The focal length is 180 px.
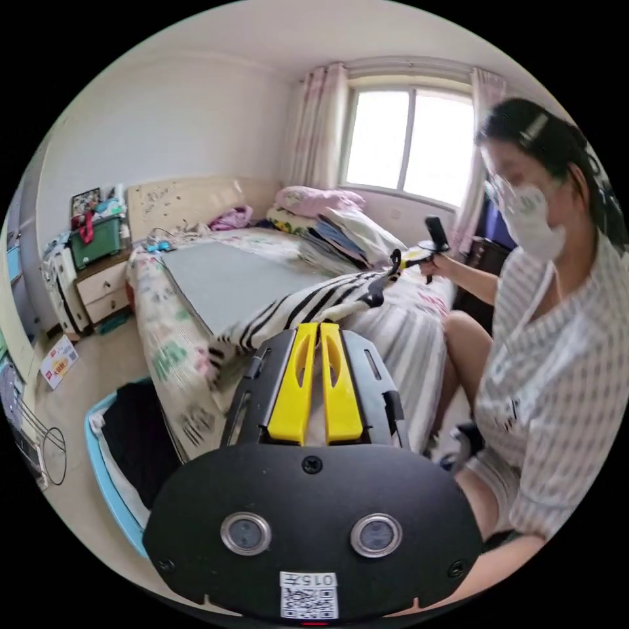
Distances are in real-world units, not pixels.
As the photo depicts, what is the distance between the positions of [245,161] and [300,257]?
2.463 metres

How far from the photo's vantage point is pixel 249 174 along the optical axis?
229.6 centimetres

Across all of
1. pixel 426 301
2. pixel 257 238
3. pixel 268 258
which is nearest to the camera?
pixel 426 301

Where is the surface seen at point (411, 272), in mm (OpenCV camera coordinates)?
(754, -379, 1313)

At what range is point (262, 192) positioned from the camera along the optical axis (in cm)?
258.6

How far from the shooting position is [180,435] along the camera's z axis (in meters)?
0.283

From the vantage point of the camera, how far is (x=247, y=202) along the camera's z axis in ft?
8.051

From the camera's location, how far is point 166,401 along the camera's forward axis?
333 mm

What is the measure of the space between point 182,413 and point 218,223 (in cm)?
250.9

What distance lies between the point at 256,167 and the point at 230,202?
2.624 ft

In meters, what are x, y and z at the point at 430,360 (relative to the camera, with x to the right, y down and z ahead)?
(0.340, 0.118, 0.482)

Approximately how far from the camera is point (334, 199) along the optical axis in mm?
1641

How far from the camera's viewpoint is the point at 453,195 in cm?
161.9

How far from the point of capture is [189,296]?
671 mm

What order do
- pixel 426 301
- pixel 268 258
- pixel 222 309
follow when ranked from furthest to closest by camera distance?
pixel 268 258 → pixel 426 301 → pixel 222 309

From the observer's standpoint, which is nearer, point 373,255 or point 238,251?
point 373,255

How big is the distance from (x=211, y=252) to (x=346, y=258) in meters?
1.007

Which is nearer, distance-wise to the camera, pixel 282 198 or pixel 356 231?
pixel 356 231

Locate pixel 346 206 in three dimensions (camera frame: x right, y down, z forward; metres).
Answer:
(0.319, -1.182, 1.681)

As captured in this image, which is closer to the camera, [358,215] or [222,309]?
[222,309]

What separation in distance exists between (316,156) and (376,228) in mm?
2231

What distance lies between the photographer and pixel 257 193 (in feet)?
8.291

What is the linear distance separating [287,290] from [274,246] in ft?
2.908
